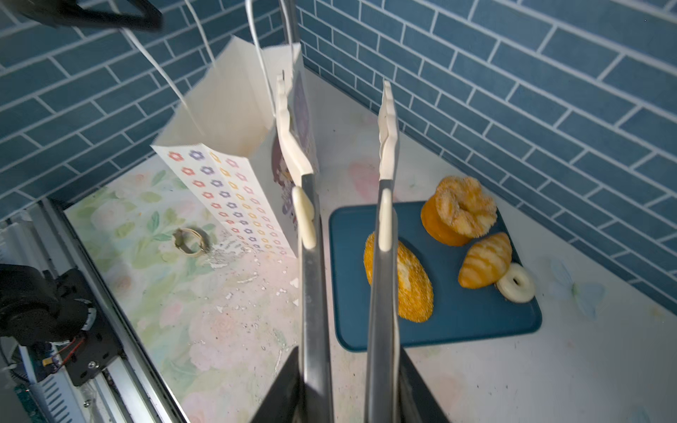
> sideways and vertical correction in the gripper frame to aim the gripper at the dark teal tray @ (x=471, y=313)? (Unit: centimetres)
right by 24.1; down by 25.6
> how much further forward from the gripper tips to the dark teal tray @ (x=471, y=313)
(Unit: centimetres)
26.2
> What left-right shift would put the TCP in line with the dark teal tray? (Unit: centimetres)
right by 24.1
